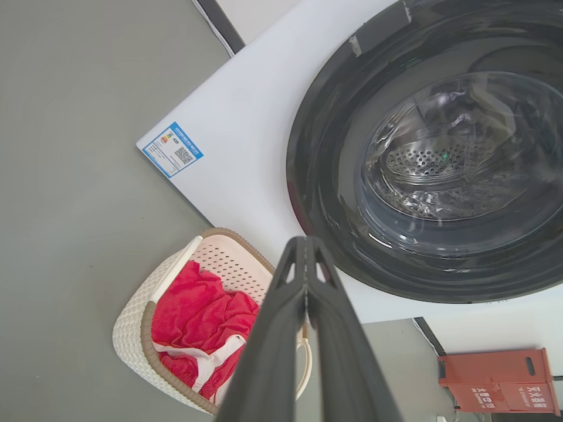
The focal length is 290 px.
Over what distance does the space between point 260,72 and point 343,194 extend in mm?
220

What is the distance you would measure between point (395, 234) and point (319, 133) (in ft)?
0.79

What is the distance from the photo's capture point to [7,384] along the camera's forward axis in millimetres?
355

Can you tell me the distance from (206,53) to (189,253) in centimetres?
66.5

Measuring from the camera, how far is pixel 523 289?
0.45 metres

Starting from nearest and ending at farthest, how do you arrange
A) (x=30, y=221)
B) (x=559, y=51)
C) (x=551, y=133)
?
(x=559, y=51) → (x=551, y=133) → (x=30, y=221)

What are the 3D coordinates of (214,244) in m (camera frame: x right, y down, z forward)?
(-0.116, 0.059, 0.521)

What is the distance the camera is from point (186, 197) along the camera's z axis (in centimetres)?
63.3

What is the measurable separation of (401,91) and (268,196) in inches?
10.84

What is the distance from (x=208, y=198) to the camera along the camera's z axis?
22.51 inches

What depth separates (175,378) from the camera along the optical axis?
1.224 ft

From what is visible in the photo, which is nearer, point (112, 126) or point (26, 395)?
point (26, 395)

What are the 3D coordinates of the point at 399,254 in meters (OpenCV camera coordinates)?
(0.216, 0.079, 0.513)

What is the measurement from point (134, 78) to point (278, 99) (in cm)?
40.8

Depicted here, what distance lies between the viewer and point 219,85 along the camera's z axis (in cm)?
42.0

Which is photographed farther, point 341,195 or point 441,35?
point 341,195

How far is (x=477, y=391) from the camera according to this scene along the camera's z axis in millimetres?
1430

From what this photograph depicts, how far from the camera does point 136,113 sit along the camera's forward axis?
611mm

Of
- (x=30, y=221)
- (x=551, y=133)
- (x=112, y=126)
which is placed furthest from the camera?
(x=112, y=126)

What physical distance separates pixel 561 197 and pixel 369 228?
284mm

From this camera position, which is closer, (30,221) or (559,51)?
(559,51)

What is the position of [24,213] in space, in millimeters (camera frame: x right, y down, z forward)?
(-361, 3, 424)

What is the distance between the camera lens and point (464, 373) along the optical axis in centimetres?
145.9
